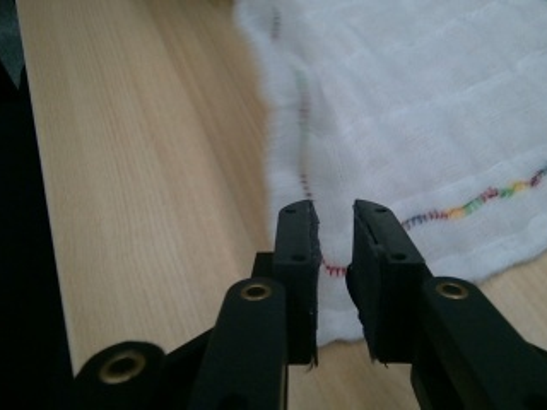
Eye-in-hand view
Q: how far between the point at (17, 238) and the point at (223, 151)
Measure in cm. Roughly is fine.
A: ~11 cm
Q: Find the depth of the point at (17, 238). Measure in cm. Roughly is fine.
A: ~20 cm
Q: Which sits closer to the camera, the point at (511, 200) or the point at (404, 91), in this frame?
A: the point at (511, 200)
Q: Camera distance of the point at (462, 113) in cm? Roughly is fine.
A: ~19 cm
